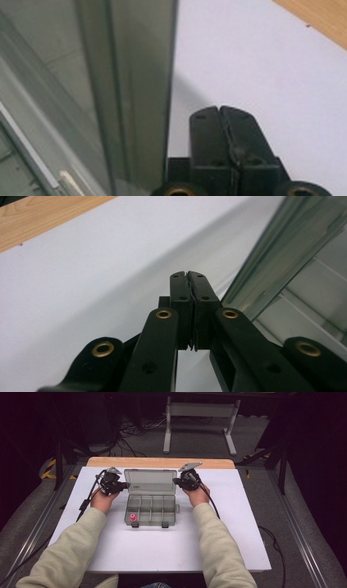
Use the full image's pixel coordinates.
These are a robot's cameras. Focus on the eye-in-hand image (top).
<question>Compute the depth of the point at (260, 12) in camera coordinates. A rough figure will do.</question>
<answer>27 cm</answer>
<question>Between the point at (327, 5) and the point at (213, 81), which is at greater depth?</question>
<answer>the point at (327, 5)</answer>
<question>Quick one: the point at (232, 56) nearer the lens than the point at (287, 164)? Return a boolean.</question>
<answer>false</answer>
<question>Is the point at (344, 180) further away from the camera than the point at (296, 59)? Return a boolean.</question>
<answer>false</answer>
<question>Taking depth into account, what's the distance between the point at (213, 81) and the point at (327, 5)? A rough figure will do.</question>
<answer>15 cm</answer>
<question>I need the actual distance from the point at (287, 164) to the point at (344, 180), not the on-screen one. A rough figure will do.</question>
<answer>3 cm</answer>
